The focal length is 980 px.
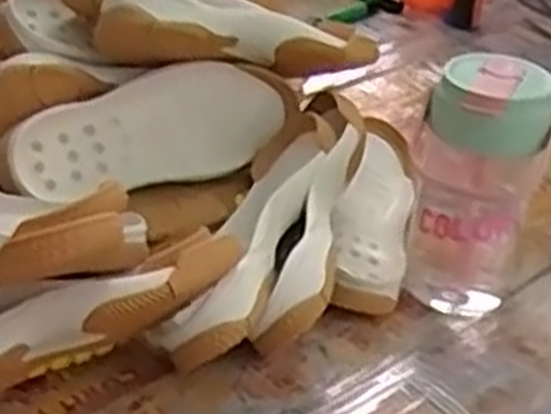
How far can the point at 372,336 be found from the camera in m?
0.733

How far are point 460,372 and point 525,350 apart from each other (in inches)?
2.60

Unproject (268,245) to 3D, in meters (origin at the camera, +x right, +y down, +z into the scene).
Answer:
(-0.005, 0.027, 0.682)

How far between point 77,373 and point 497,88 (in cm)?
34.2

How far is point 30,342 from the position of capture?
585 millimetres

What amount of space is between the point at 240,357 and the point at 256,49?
0.258m

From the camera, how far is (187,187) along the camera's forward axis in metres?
0.777

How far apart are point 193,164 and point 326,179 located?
0.140m

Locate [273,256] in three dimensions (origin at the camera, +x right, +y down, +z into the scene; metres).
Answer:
(-0.002, 0.034, 0.683)

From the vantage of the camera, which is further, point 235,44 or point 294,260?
point 235,44

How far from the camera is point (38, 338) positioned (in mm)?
587

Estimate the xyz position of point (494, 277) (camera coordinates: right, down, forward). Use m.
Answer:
(0.163, 0.053, 0.747)

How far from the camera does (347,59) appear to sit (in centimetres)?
84.1

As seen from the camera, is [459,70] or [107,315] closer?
[107,315]

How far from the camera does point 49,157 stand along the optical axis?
2.444 feet

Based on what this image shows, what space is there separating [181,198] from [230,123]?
9.5cm

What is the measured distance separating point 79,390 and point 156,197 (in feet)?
0.554

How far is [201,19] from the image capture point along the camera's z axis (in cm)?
75.2

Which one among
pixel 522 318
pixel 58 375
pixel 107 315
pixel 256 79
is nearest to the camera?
pixel 107 315

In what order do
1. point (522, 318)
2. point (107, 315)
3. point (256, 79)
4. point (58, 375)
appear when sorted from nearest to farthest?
point (107, 315)
point (58, 375)
point (522, 318)
point (256, 79)

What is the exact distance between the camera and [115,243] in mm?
560

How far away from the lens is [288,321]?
0.653 m

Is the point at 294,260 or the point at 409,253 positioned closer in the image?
the point at 294,260
